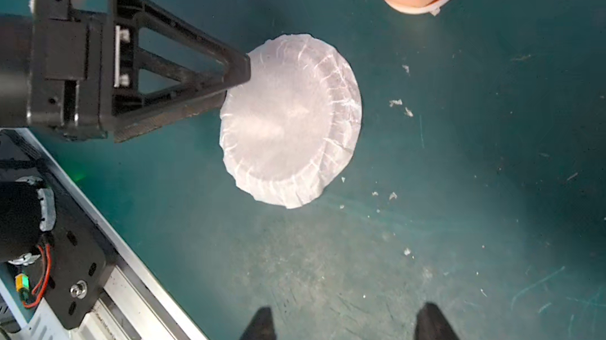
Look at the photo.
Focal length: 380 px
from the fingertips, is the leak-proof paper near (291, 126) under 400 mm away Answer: Yep.
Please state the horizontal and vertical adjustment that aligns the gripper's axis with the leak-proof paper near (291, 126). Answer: Left: 35 mm, down: 36 mm.
